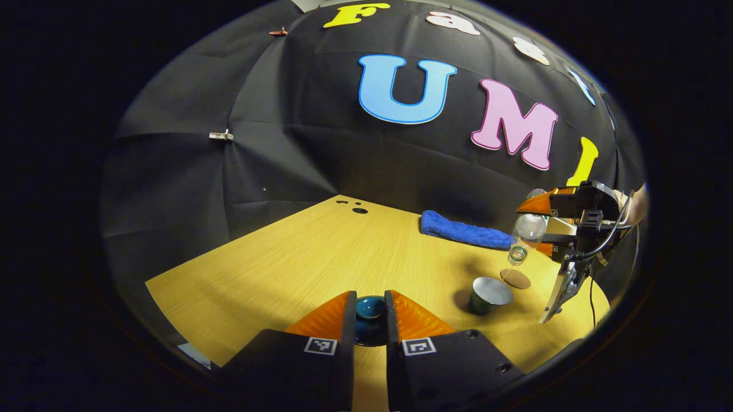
nearer the camera? point column 417, row 336 or point column 333, row 280
Answer: Point column 417, row 336.
Range to point column 474, row 221? Roughly is fine.
Answer: About 620 mm.
Find the depth of point column 391, row 297. Roughly is fine.
Answer: About 117 mm.
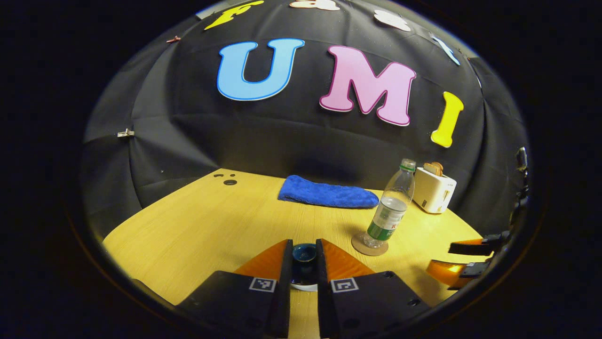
nearer the camera? point column 376, row 202 or point column 221, row 243
Answer: Point column 221, row 243.
Range to point column 405, row 197? Roughly is fine.
Answer: About 214 mm.
Find the depth of point column 417, row 102. Roughly is fine.
Answer: About 398 mm.
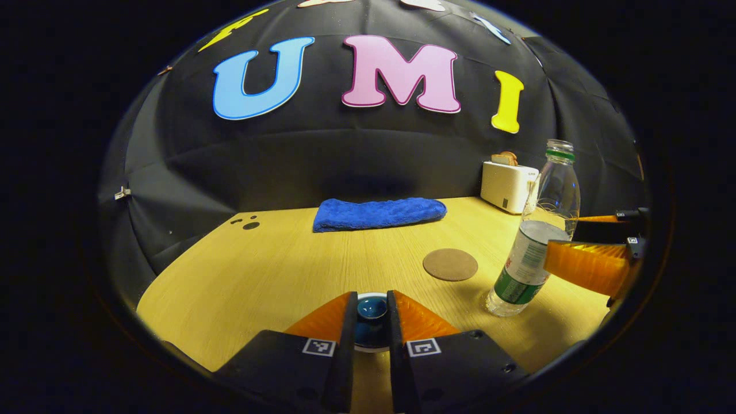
nearer the camera? point column 294, row 291 or point column 396, row 275
Answer: Point column 294, row 291.
Range to point column 215, row 237? Roughly is fine.
Answer: About 391 mm.
Find the depth of point column 321, row 275. Roughly is fine.
Answer: About 269 mm.
